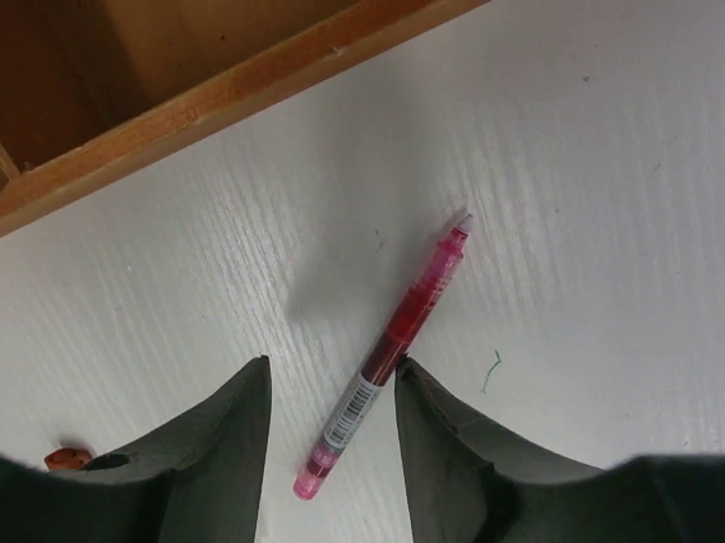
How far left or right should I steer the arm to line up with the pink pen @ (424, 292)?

Right 29 mm.

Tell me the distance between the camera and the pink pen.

~158 mm.

